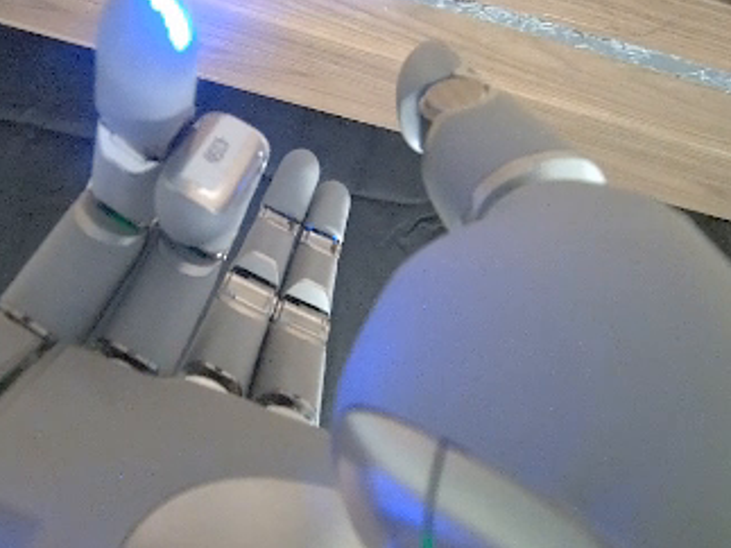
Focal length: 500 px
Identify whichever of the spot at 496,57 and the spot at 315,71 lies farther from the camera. The spot at 315,71.
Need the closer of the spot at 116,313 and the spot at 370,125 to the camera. The spot at 116,313.
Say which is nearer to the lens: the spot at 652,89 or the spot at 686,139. The spot at 652,89.
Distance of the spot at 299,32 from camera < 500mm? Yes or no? Yes.
